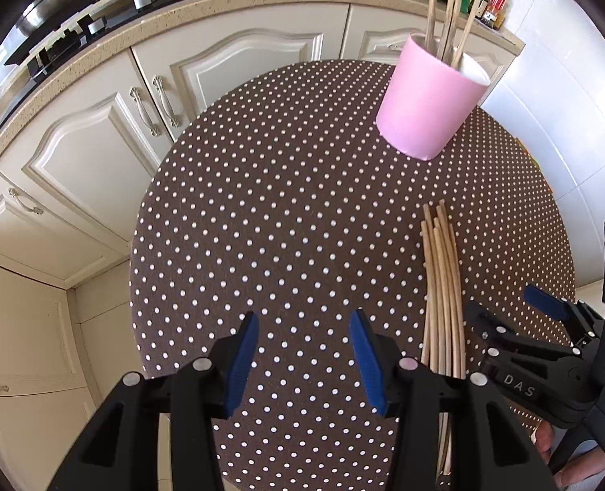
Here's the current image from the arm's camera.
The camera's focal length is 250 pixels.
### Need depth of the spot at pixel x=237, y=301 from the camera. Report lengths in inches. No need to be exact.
Around 6 in.

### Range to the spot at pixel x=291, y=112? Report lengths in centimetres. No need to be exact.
Around 22 cm.

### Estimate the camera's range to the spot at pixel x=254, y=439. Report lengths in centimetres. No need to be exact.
Around 13 cm.

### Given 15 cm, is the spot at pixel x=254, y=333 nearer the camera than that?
Yes.

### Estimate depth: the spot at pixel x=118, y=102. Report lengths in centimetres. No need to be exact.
Around 30 cm.

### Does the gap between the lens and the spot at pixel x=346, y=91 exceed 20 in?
No.

